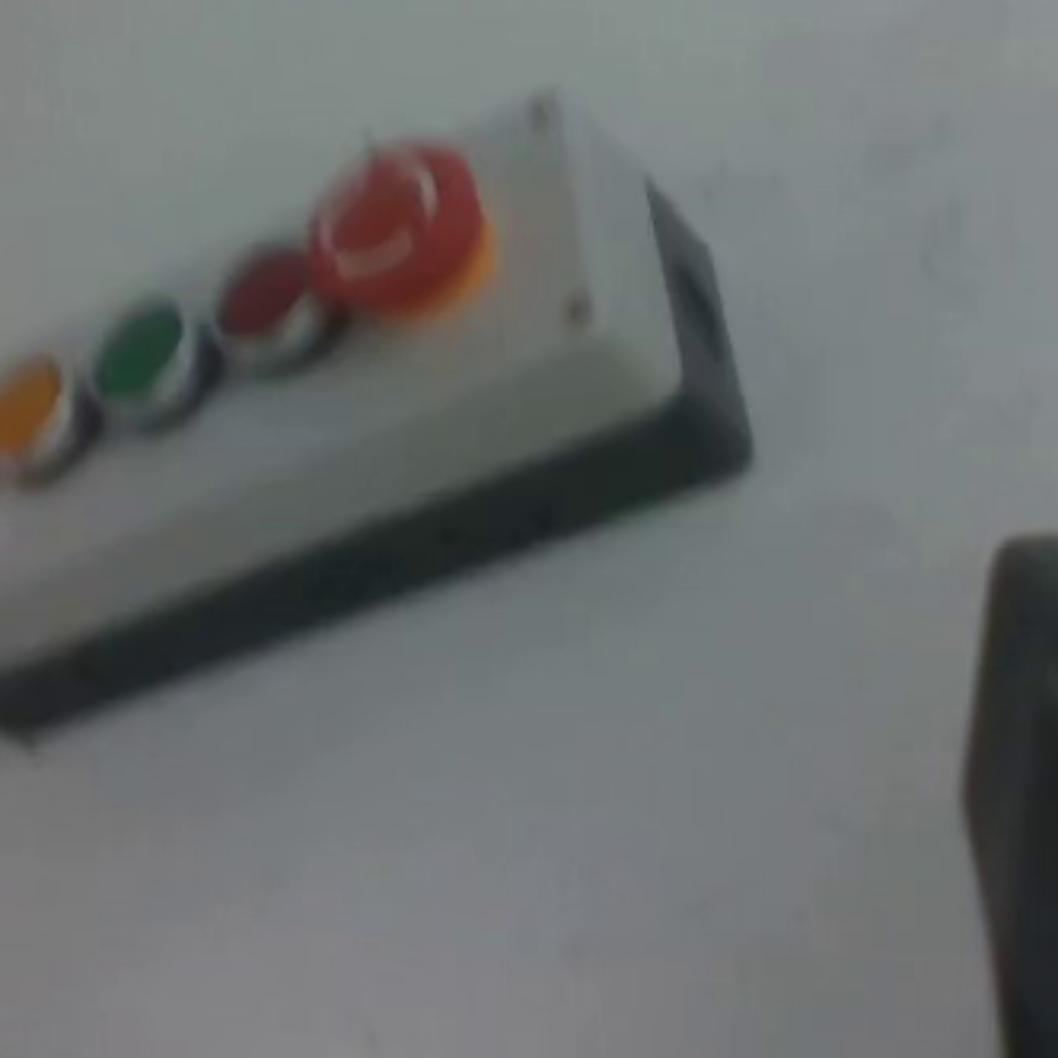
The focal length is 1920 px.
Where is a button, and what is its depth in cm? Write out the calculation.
Position in the image: (399, 237)
Edges: (399, 144), (399, 313)
Apparent span = 313 - 144 = 169 px
True span: about 3.6 cm
Distance from the camera = focal length * true span / apparent span = 1920 * 3.6 / 169 = 40.9 cm
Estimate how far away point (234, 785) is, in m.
0.423
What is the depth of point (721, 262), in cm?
41.9
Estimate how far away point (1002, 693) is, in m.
0.110
